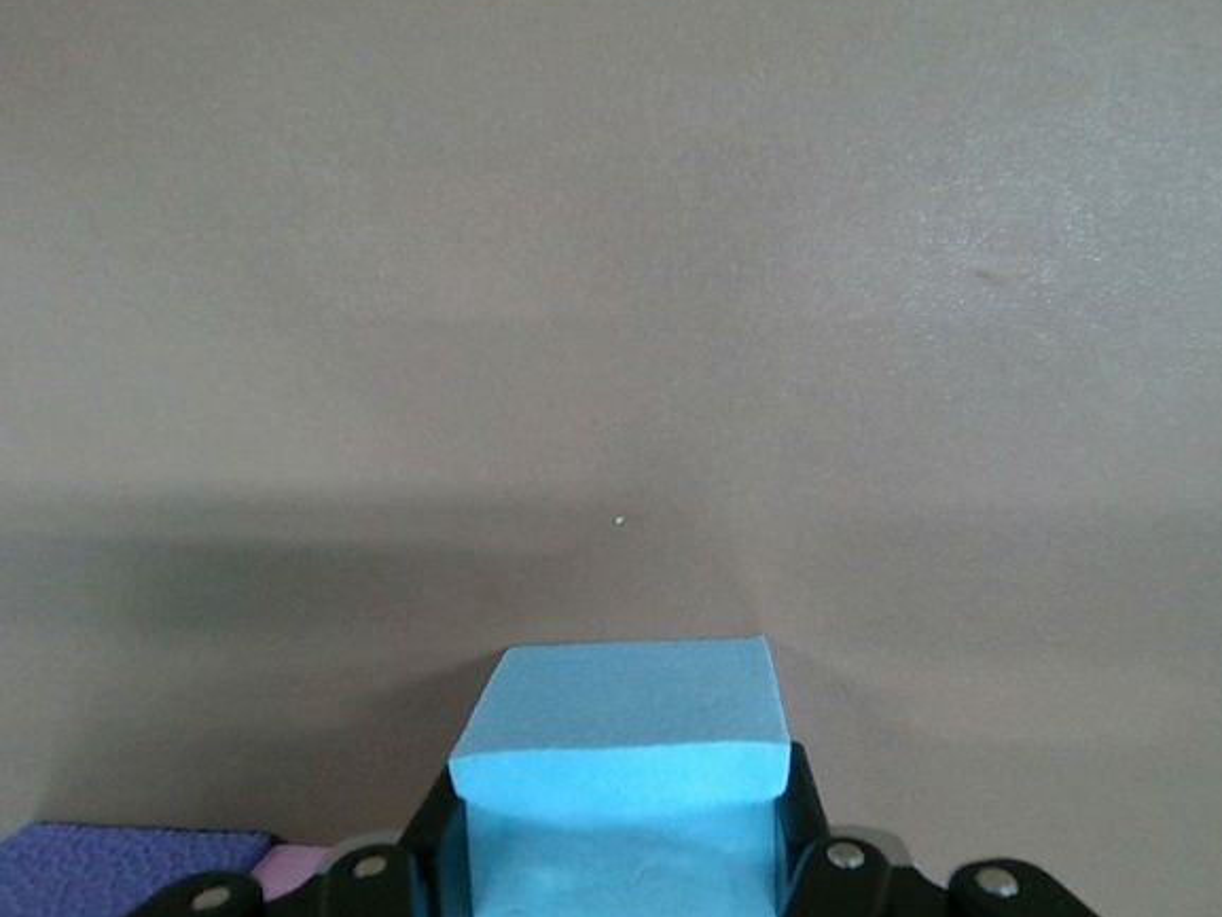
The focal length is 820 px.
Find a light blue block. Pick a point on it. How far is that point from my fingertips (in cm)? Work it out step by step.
Where the fingertips would meet: pixel (628, 782), depth ≈ 16.4 cm
Light blue block: pixel (619, 767), depth ≈ 12.8 cm
Ahead = object depth − fingertip depth = 12.8 − 16.4 = -3.6 cm
Right of the fingertips ≈ 0.1 cm
Down from the fingertips ≈ -1.5 cm
Total distance = √(ahead² + right² + down²) = √((-3.6)² + 0.1² + (-1.5)²) = 3.9 cm
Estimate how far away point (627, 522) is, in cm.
18.7
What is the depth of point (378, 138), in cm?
17.9
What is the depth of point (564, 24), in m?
0.176
